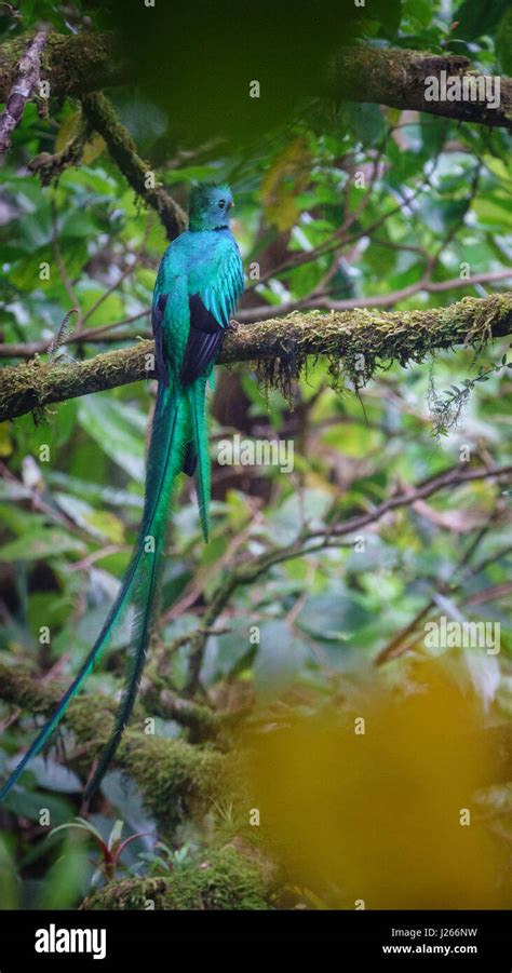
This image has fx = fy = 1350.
between the thick tree branch at (133, 163) and the spot at (358, 335) which is further from camera The thick tree branch at (133, 163)
Which one is more in the foreground, the spot at (474, 757) or the spot at (146, 781)? The spot at (474, 757)
From this vantage point, how far off is the spot at (193, 764)? About 6.6 feet
If you measured straight from the spot at (358, 335) to the spot at (193, 764) with a ruler, what would you get? About 2.4 feet
Find the real distance, not the image one, between the spot at (146, 781) and the thick tree branch at (133, 163). About 3.0 feet
